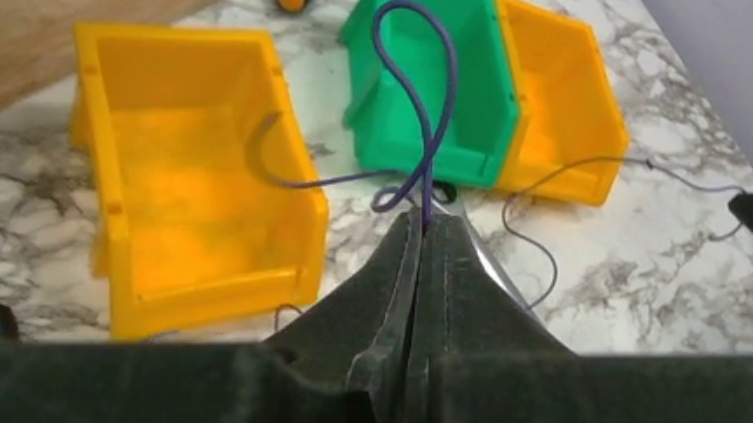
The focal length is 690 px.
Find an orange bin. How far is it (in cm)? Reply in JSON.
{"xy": [203, 242], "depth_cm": 44.1}
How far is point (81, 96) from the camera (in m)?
0.389
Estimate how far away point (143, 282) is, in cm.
40.8
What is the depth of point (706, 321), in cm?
65.5
